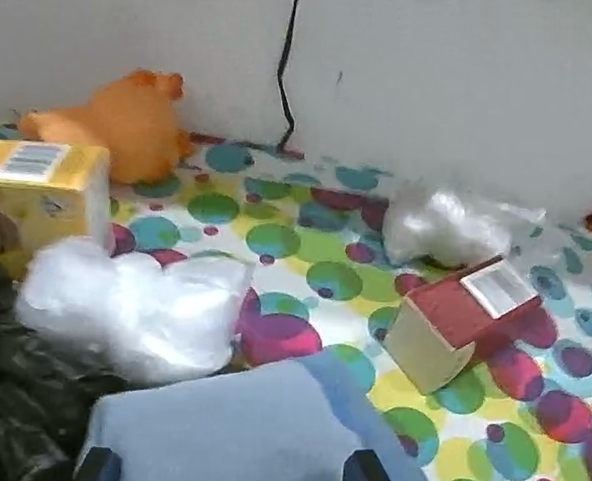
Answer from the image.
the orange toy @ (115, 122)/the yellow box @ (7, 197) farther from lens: orange toy
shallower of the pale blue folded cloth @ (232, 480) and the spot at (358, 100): pale blue folded cloth @ (232, 480)
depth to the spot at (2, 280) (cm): 14.8
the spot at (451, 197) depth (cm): 22.4
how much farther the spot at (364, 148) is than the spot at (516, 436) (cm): 11.7
